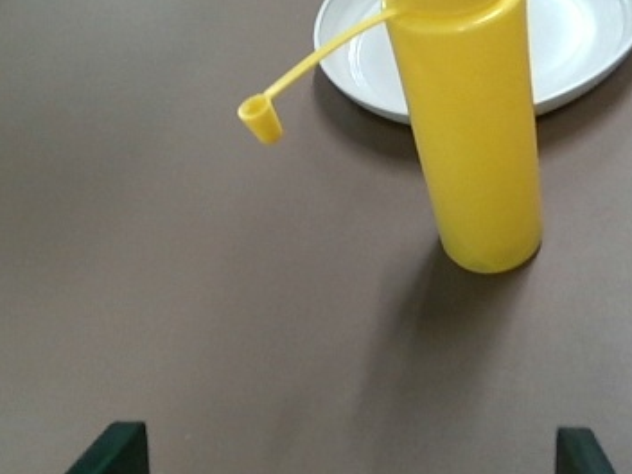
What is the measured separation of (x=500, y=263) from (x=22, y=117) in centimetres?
35.8

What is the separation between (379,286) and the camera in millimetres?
323

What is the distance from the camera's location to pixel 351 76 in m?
0.404

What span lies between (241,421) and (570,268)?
156 millimetres

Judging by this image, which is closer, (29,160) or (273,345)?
(273,345)

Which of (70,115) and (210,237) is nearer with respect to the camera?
(210,237)

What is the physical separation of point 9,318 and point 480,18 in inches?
11.57

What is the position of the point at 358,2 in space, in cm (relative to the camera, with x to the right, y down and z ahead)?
(2.7, -15.3, 44.4)

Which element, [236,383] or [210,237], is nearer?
[236,383]

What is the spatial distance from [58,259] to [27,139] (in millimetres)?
123

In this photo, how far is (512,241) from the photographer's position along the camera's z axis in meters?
0.284

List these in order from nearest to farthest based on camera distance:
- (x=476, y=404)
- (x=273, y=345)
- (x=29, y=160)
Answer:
(x=476, y=404) < (x=273, y=345) < (x=29, y=160)

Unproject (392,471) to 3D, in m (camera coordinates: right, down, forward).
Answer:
(0.030, 0.089, 0.269)

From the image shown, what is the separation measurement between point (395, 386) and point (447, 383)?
22 mm

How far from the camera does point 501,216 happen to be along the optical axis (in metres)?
0.269

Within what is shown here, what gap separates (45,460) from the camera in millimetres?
323

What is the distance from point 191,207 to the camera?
39.4 cm

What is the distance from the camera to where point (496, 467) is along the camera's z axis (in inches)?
10.13

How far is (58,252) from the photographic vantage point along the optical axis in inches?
15.92

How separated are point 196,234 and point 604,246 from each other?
0.208 meters

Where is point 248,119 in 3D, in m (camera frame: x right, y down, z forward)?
(-0.018, -0.033, 0.197)

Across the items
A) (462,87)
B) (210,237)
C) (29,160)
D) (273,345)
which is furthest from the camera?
(29,160)

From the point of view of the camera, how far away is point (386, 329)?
1.011 ft
